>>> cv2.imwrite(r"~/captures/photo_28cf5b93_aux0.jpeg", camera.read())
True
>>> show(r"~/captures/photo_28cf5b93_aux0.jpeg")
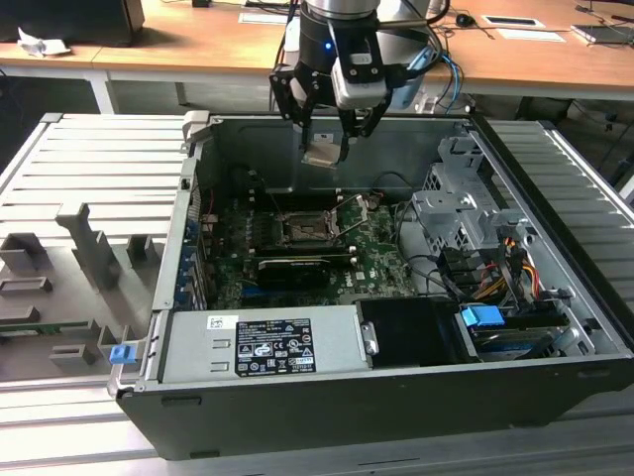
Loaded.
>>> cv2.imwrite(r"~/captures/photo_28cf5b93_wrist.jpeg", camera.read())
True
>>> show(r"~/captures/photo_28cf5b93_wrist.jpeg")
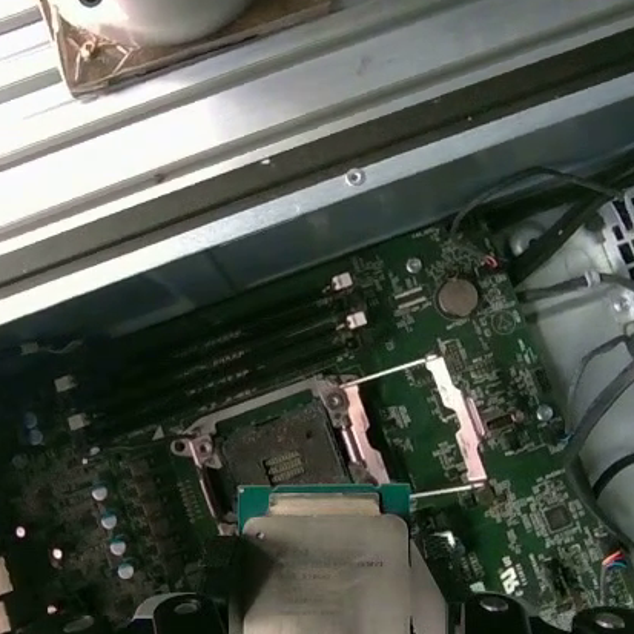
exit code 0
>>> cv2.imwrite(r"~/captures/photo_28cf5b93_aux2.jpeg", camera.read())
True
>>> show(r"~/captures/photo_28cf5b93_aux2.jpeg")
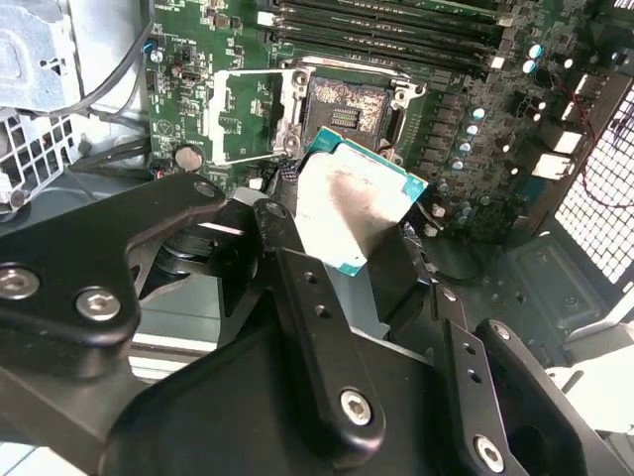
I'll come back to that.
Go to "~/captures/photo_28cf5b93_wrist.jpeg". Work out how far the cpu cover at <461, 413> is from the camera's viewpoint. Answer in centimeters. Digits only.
27.2
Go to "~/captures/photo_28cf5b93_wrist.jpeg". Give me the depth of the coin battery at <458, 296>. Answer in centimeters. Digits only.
31.1
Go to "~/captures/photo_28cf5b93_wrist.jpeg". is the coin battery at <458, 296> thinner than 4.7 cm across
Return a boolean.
true
